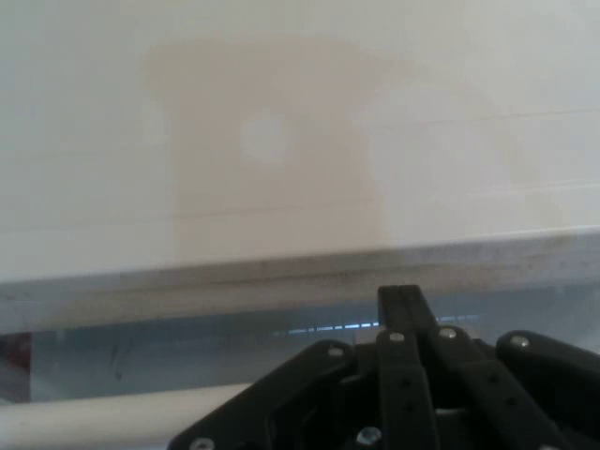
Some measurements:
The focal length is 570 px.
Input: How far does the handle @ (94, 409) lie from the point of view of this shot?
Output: 201 millimetres
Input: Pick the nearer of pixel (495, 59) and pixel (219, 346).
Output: pixel (495, 59)
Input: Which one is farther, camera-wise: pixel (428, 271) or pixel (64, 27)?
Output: pixel (64, 27)
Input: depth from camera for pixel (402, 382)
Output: 112 millimetres
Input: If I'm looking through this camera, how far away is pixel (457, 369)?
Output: 117 millimetres
